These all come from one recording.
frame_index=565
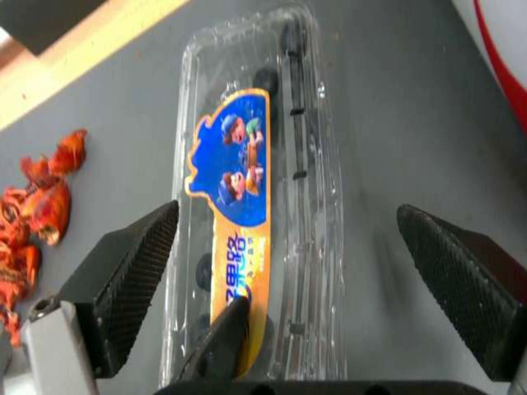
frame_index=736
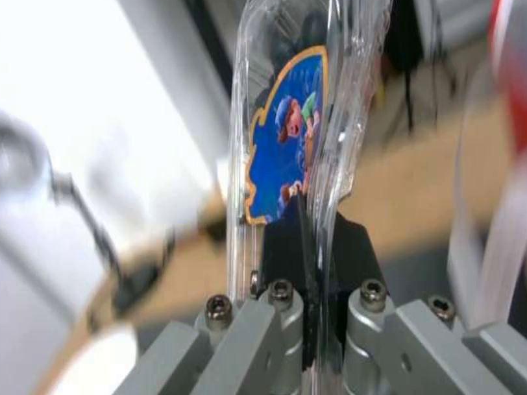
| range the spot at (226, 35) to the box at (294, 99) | 71 cm |
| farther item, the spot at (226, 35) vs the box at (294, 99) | The spot at (226, 35) |
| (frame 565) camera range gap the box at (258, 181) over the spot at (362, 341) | 3 cm |
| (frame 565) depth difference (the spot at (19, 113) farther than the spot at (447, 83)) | 27 cm |
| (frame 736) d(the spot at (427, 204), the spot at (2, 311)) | 134 cm |
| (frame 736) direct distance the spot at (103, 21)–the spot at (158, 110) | 17 cm |
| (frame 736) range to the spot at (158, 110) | 77 cm |
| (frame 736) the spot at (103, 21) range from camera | 69 cm |
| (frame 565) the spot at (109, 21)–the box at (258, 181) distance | 42 cm |
